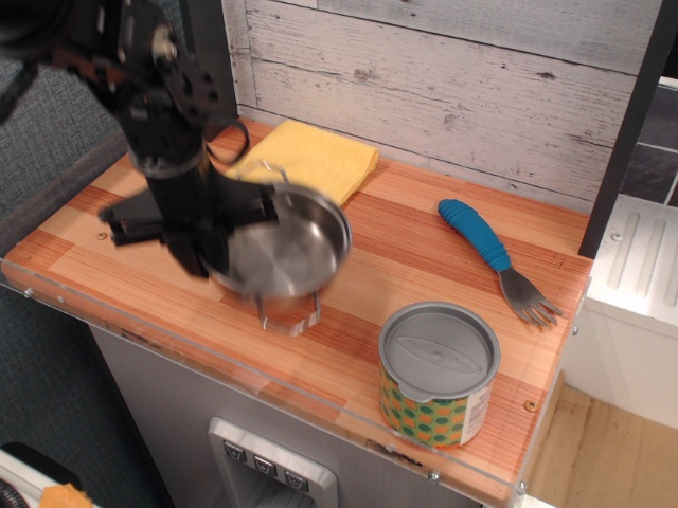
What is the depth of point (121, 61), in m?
0.26
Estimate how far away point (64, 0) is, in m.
0.22
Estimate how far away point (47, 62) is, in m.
0.26
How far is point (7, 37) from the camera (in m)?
0.21
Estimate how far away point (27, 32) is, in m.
0.21
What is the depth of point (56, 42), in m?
0.23
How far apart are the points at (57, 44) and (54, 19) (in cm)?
1.5
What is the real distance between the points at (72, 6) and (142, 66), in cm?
6.3
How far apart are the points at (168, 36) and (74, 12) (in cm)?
8.4
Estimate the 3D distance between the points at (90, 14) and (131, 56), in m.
0.03
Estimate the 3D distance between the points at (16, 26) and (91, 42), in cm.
4.1
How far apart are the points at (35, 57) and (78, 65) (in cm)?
1.6
